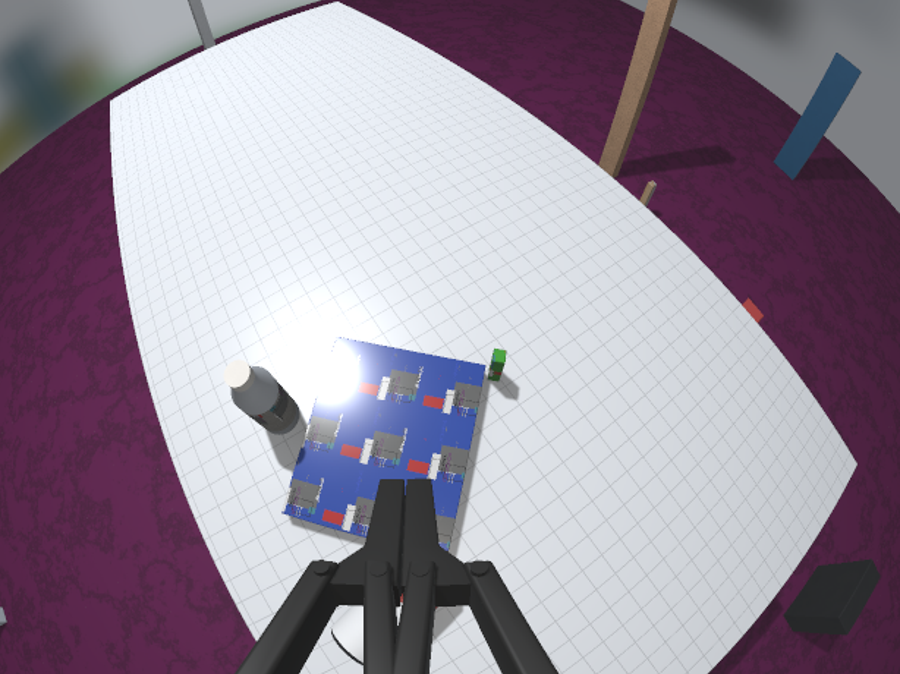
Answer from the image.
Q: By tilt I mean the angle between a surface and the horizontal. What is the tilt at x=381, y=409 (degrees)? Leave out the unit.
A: 0
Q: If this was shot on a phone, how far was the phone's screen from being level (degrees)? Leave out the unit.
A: 28
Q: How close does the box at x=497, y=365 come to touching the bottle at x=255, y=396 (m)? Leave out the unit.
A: 0.24
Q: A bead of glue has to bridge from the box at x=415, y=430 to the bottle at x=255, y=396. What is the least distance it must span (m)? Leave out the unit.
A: 0.02
